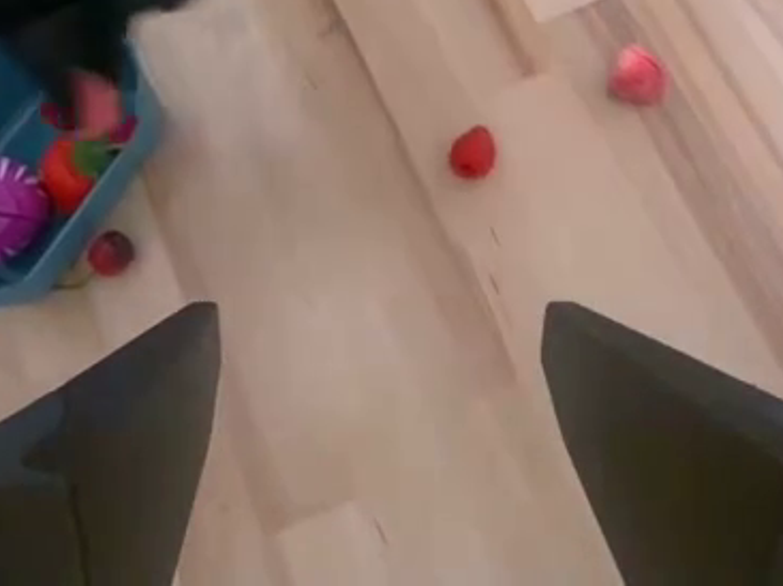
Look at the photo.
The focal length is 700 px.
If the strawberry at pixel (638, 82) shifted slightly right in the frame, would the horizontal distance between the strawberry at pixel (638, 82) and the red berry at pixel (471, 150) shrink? No
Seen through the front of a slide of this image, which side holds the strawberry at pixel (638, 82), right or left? Right
